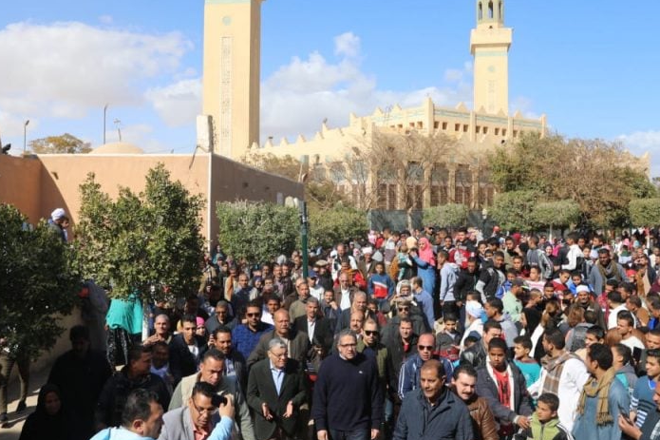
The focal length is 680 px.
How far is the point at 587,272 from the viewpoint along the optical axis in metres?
13.7

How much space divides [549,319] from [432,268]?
4.11 metres

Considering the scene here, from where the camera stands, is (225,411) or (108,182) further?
(108,182)

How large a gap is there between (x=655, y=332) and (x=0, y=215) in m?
5.24

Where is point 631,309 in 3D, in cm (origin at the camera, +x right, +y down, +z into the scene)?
(334, 98, 763)

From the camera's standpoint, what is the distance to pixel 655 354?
4.78 meters

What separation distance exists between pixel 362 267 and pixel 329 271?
6.06 ft

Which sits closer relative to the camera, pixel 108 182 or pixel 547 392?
pixel 547 392

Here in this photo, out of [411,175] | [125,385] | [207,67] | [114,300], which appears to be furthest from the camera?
[207,67]

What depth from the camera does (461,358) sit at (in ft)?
19.3

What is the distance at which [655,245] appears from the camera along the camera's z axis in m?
21.1

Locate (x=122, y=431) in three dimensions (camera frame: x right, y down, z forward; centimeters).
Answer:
(-97, 99, 318)

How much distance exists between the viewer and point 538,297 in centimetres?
862

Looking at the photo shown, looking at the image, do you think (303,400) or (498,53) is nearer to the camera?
(303,400)

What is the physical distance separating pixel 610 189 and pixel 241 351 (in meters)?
30.7

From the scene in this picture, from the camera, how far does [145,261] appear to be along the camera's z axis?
27.1 ft

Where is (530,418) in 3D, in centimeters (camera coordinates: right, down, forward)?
(137, 136, 474)

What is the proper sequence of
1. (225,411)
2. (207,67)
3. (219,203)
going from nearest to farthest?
(225,411) < (219,203) < (207,67)

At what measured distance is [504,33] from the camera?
6976cm

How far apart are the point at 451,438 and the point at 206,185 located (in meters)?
15.6

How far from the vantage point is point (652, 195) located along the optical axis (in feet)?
118

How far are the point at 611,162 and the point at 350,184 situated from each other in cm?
1389

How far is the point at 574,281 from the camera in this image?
34.2 feet
